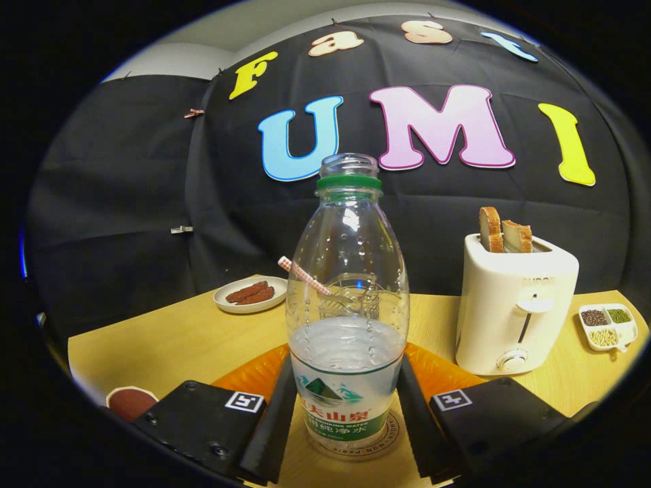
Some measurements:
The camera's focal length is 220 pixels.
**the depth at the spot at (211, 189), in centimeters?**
Approx. 89.4 centimeters.

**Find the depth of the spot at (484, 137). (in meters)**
Approx. 0.380 meters.

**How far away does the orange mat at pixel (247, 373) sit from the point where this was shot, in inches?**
Approx. 3.8 inches.

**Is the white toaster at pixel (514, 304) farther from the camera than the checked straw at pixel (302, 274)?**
Yes.

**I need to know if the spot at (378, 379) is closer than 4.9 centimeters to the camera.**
No.

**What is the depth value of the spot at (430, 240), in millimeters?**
Approx. 502 millimeters.

